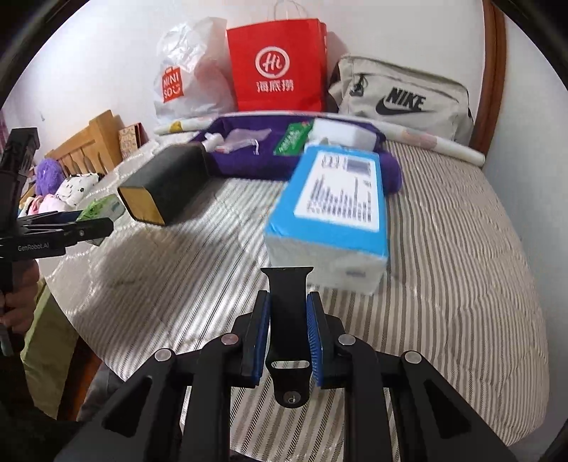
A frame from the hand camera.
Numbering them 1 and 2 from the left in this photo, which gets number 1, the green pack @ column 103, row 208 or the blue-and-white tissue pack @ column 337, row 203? The green pack.
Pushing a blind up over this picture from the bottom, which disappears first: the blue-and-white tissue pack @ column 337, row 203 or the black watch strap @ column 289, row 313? The black watch strap.
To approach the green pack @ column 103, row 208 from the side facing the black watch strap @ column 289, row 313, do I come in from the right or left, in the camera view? Right.
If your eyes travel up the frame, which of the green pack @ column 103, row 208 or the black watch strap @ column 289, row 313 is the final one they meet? The green pack.
